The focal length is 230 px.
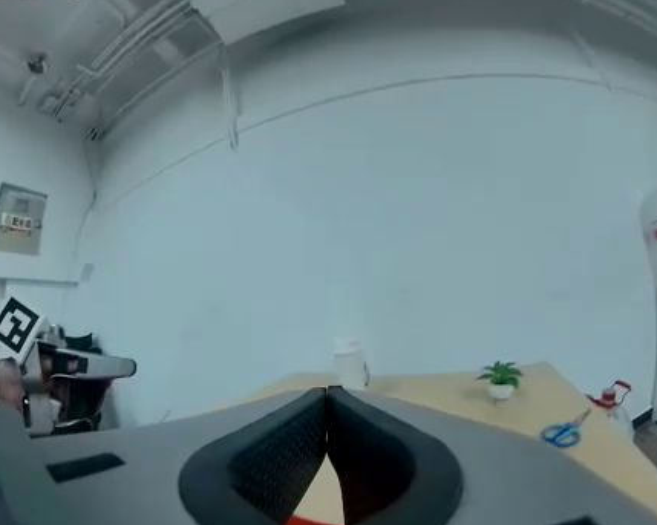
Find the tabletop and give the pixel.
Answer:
(631, 472)

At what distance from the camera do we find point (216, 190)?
4.065 feet

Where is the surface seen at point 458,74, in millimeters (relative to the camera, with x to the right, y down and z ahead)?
(726, -1064, 1002)

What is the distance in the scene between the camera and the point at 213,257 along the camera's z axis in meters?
1.19

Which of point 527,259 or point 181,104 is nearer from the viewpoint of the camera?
point 527,259

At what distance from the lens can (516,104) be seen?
0.91 metres

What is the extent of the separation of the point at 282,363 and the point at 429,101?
1.52 m

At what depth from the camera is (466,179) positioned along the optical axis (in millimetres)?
944

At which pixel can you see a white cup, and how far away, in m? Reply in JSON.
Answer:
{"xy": [351, 363], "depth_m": 0.567}

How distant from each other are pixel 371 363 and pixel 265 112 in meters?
1.49

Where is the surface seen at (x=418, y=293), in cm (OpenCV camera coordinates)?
(38.3, 12.8, 93.9)

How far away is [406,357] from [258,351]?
0.70 metres

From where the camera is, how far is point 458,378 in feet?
2.08

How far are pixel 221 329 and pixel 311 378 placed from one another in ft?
1.85

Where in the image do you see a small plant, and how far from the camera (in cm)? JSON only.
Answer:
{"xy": [501, 375], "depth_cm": 45.0}

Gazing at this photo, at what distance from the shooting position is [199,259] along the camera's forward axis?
3.965ft

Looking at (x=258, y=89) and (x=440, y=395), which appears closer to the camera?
(x=440, y=395)

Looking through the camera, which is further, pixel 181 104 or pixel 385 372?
pixel 181 104

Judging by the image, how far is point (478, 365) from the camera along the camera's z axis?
83.9 centimetres

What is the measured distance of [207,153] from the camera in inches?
51.12
